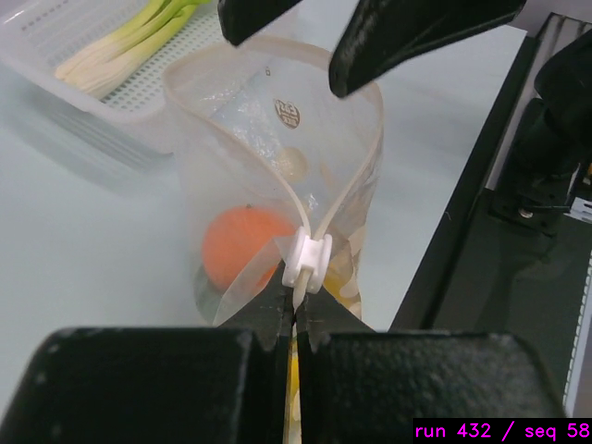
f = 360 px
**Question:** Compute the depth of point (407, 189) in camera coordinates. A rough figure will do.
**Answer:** Roughly 415 millimeters from the viewpoint.

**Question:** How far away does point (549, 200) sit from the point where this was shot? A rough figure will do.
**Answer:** Its depth is about 388 millimeters.

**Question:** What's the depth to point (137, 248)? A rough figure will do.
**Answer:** Its depth is about 385 millimeters.

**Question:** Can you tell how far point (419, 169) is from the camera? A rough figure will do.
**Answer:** Looks like 428 millimeters.

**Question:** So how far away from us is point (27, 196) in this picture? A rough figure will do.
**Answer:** 420 millimeters.

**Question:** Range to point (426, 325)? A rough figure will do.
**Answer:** About 340 millimeters.

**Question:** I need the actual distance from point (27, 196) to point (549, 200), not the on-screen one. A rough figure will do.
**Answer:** Straight line: 592 millimeters.

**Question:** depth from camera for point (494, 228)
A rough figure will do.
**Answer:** Roughly 385 millimeters.

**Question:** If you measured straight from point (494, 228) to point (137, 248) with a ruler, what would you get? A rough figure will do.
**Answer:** The distance is about 383 millimeters.

